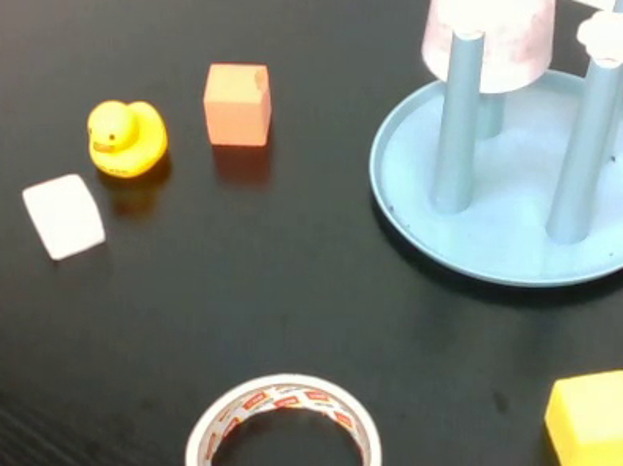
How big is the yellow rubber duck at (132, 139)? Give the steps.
True size ≈ 4.8 cm
Opposite edges: (89, 139), (166, 139)
Apparent size = 166 − 89 = 77 px
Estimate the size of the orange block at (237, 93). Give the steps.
True size ≈ 5.2 cm
Opposite edges: (237, 65), (237, 144)
Apparent size = 144 − 65 = 79 px
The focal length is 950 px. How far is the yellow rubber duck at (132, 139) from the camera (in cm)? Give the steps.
Depth = focal length × true size ÷ apparent size = 950 × 4.8 ÷ 77 = 59.2 cm
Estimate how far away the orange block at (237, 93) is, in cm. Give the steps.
Depth = focal length × true size ÷ apparent size = 950 × 5.2 ÷ 79 = 62.5 cm
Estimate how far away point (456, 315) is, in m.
0.521
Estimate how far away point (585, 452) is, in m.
0.436
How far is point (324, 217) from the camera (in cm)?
57.9
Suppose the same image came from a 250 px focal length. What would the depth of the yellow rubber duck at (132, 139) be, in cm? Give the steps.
Depth = focal length × true size ÷ apparent size = 250 × 4.8 ÷ 77 = 15.6 cm
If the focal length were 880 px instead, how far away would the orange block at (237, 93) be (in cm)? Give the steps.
Depth = focal length × true size ÷ apparent size = 880 × 5.2 ÷ 79 = 57.9 cm
